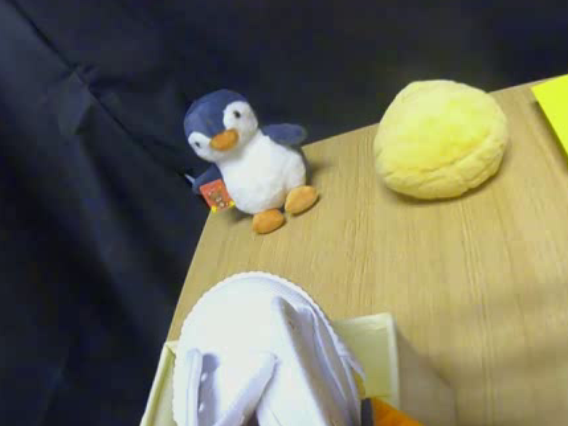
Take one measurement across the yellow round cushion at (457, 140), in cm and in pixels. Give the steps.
Actual span ≈ 15.7 cm
Opposite edges: (374, 140), (510, 140)
Span in the image = 510 - 374 = 136 px
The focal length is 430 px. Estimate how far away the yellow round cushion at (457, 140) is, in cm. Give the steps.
Depth = focal length * actual span / span in the image = 430 * 15.7 / 136 = 49.6 cm
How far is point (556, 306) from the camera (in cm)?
37.2
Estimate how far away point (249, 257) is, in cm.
59.5
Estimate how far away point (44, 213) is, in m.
0.756
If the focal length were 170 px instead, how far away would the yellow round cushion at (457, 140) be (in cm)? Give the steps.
Depth = focal length * actual span / span in the image = 170 * 15.7 / 136 = 19.6 cm
